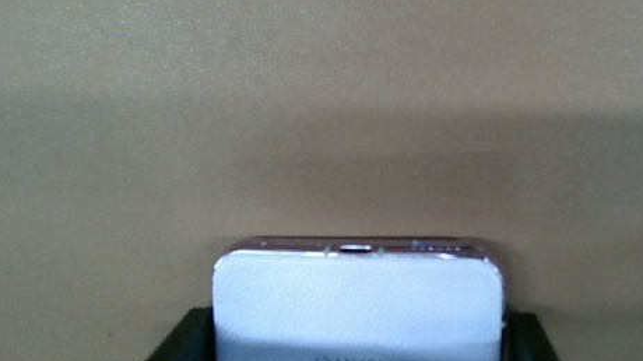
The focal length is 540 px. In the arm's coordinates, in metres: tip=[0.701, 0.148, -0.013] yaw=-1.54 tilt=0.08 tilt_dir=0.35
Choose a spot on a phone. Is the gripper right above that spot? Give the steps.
Phone: at (359, 346)
Spot straight below the gripper: (369, 329)
Gap right in the image ≈ -0.001 m
Gap up in the image ≈ 0.005 m, ignoring height (the point only appears below the landing spot because of the viewpoint)
Image right, in the arm's axes = (cos(yaw), sin(yaw)) = (cos(-1.54), sin(-1.54)) = (0.031, -1.000)
Image up, in the arm's axes = (-sin(yaw), cos(yaw)) = (1.000, 0.031)
Move = gap right × image right + gap up × image up = -0.001 × (0.031, -1.000) + 0.005 × (1.000, 0.031) = (0.005, 0.001) m
Goal = tip + move = (0.701, 0.148) + (0.005, 0.001) = (0.706, 0.149) m
Length of the move = √(0.005² + 0.001²) = 0.005 m
Lined up (within 0.02 m)? 0.005 < 0.02, so yes
